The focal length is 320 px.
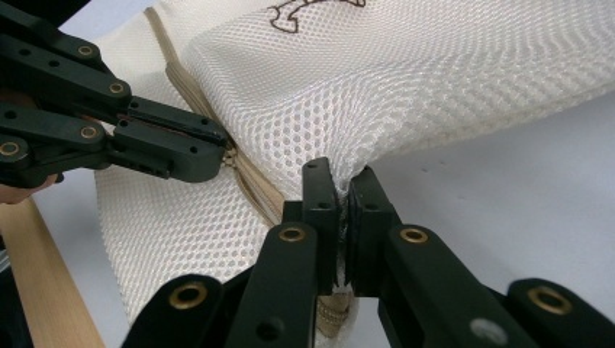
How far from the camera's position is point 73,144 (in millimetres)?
110

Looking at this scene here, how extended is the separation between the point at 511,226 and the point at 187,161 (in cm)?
14.5

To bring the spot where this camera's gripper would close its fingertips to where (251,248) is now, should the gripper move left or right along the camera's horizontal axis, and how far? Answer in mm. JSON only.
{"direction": "left", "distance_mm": 29}

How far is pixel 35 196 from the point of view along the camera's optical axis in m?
0.261

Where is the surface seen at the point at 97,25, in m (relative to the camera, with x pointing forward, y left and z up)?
(0.355, 0.237, 0.169)

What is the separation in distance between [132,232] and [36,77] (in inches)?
2.91

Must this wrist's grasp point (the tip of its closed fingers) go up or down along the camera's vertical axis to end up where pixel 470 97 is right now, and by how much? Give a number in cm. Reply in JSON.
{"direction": "up", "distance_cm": 2.9}

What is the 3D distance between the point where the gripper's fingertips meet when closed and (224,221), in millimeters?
46

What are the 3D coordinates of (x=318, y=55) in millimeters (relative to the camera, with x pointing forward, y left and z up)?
(205, -7, 77)

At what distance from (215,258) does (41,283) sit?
0.610ft

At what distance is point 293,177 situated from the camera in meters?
0.104

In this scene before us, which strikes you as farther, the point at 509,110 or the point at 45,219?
the point at 45,219

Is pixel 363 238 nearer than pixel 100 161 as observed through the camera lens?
Yes

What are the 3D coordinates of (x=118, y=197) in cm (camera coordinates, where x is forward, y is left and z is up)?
(16.2, 9.8, -1.3)

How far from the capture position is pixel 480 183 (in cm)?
16.0

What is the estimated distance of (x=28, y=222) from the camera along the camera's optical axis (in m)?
0.249

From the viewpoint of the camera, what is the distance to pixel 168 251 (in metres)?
0.132

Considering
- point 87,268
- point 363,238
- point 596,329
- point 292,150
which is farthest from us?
point 87,268

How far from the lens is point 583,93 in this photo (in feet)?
0.329

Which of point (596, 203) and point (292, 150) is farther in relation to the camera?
point (596, 203)

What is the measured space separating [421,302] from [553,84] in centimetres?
8.7

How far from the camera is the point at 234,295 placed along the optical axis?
62 millimetres

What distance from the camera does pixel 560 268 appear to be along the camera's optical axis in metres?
0.134

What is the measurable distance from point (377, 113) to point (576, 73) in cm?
6.6

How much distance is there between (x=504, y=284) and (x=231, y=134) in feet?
0.441

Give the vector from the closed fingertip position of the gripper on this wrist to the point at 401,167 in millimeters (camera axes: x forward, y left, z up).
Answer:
(64, -44, 10)

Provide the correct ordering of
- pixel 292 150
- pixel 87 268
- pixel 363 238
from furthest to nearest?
1. pixel 87 268
2. pixel 292 150
3. pixel 363 238
